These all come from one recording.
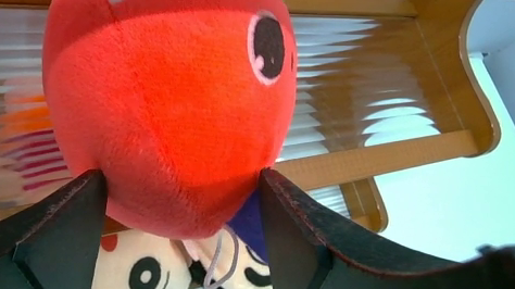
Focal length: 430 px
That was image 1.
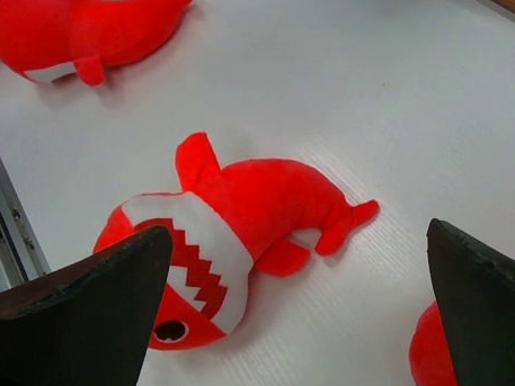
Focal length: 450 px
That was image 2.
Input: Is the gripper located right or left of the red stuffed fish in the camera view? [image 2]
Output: right
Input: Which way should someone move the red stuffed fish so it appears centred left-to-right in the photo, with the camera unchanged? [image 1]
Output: right
